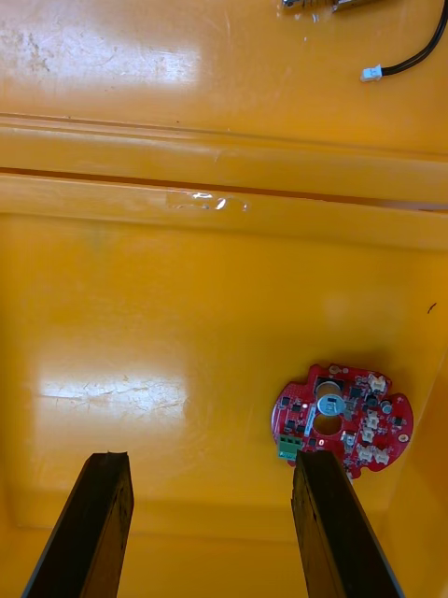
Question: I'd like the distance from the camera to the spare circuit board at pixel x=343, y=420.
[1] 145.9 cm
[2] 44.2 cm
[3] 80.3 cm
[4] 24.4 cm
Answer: 4

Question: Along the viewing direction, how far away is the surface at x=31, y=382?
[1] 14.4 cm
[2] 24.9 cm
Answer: 2

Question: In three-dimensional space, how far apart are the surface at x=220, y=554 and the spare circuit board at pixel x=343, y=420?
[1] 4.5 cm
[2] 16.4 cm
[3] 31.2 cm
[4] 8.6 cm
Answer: 2

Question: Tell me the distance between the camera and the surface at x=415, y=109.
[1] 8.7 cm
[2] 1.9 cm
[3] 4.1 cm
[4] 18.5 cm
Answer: 4

